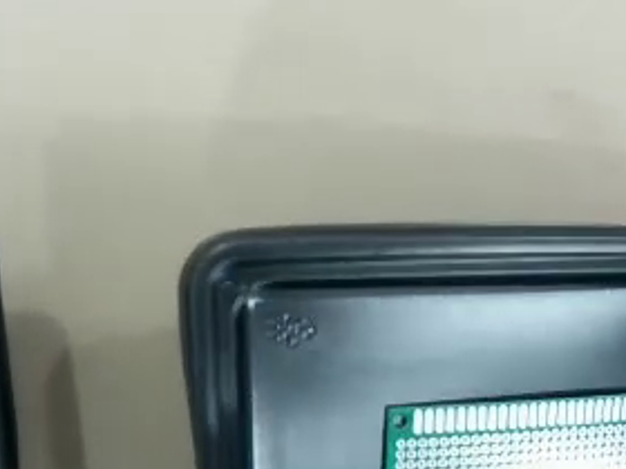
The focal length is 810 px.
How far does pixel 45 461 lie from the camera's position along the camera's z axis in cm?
16.8

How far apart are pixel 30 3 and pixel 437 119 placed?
0.296ft

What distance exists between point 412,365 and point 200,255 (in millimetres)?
56

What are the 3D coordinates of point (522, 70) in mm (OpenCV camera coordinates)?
(47, -38, 176)

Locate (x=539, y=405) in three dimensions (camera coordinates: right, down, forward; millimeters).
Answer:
(50, 36, 168)

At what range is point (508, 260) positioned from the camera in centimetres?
13.4

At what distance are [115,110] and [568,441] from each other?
12.5 centimetres

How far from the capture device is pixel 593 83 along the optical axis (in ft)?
0.584

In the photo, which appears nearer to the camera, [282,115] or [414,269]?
[414,269]

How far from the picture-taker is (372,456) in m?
0.160

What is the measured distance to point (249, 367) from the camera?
0.149m

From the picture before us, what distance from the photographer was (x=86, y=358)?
6.61 inches

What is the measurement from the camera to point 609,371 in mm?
173

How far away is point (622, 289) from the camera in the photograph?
171 millimetres

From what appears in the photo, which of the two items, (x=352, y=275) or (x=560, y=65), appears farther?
(x=560, y=65)

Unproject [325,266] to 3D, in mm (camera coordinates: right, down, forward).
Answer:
(2, 5, 130)

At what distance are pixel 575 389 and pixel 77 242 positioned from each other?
11.3cm

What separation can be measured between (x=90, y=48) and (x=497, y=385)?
0.361 feet

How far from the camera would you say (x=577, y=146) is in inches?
7.03

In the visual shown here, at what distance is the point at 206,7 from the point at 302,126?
0.032m

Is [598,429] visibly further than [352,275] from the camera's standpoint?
Yes
